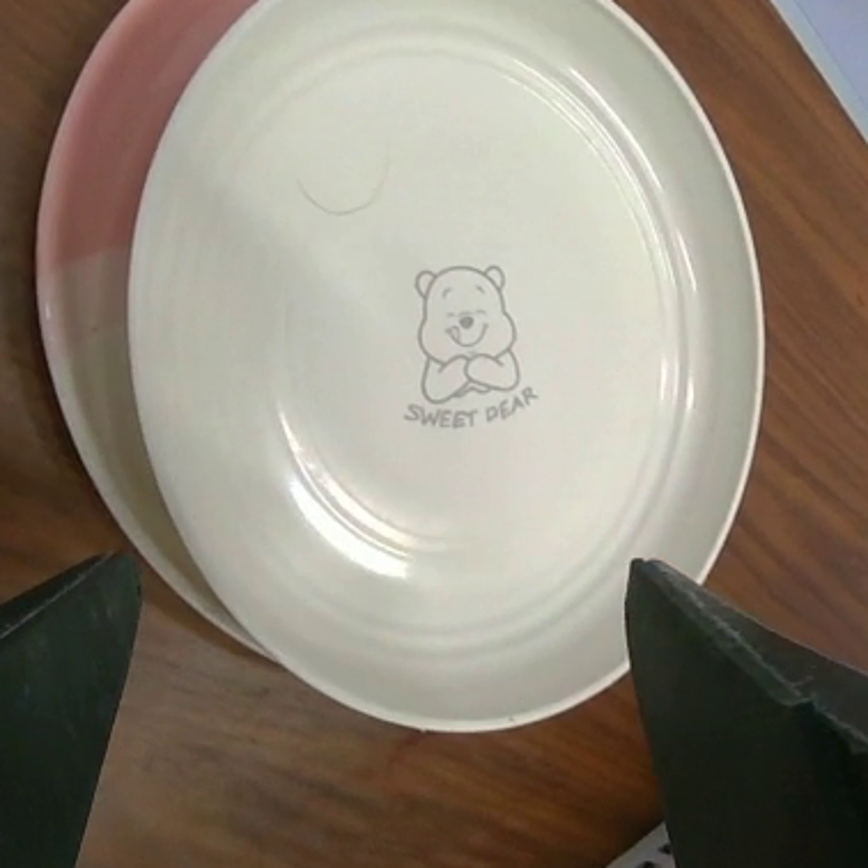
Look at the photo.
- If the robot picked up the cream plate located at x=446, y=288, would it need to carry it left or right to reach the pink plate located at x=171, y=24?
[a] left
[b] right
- [a]
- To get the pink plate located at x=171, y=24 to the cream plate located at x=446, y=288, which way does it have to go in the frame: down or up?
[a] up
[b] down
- [b]
